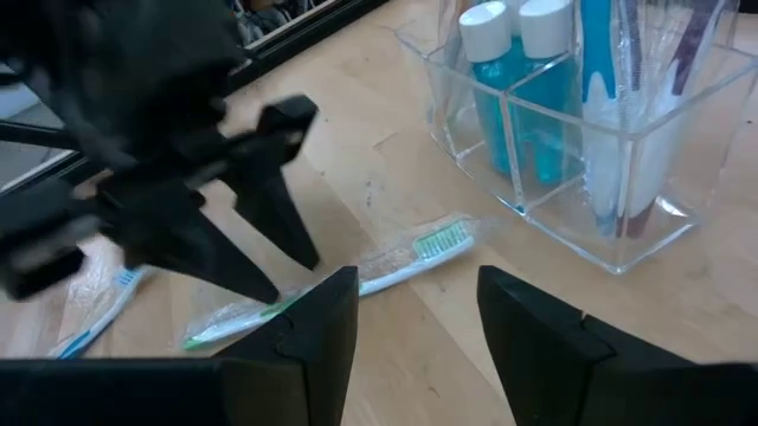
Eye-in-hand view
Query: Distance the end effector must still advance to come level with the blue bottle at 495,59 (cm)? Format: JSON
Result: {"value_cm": 10.4}
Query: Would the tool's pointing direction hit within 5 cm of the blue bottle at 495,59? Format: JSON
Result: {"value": false}
